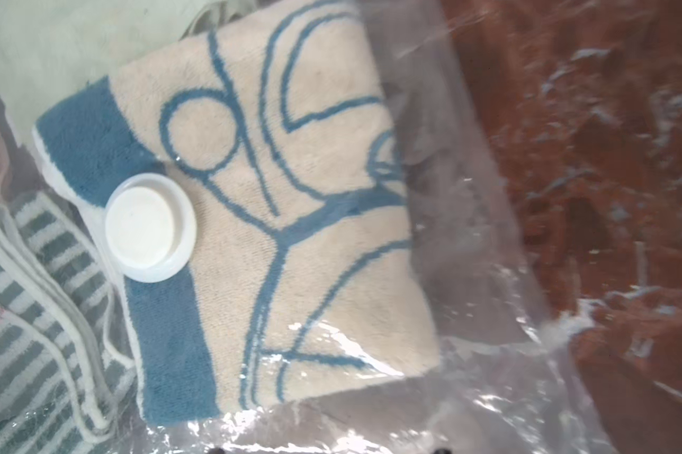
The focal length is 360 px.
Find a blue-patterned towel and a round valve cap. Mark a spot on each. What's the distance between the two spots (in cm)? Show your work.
Blue-patterned towel: at (296, 216), depth ≈ 15.7 cm
Round valve cap: at (147, 226), depth ≈ 15.6 cm
Gap across the image ≈ 6.5 cm
Depth gap = 15.7 - 15.6 = 0.1 cm
Total distance = √(gap across the image² + depth gap²) = √(6.5² + 0.1²) = 6.5 cm
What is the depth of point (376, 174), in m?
0.157
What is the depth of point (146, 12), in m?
0.178
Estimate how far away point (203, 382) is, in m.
0.175
